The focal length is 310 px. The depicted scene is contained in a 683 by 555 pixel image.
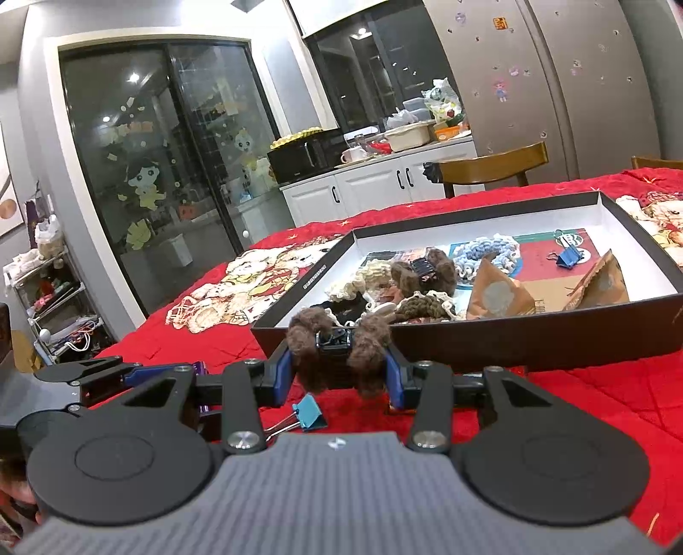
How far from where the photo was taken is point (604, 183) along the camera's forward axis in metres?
0.356

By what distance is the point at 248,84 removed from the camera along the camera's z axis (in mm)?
2139

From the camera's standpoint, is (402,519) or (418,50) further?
(418,50)

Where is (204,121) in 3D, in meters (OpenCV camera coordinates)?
(-0.883, -0.991, 1.804)

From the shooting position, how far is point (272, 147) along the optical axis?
6.923 feet

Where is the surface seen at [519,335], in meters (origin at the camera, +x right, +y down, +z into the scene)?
(0.098, 0.035, 0.150)

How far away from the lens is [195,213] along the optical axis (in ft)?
5.796

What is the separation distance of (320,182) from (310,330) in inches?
78.49

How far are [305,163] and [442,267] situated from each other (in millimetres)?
1922

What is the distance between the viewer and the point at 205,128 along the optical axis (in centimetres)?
181.0

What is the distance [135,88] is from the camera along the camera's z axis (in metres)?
1.344

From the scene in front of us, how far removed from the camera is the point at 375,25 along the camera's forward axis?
5.737ft

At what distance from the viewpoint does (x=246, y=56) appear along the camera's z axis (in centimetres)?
209.6

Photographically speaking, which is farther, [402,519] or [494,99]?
[494,99]

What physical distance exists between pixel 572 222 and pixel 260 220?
2.145 meters

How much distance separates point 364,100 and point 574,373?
236.2 cm

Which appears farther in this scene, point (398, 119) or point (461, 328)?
point (398, 119)
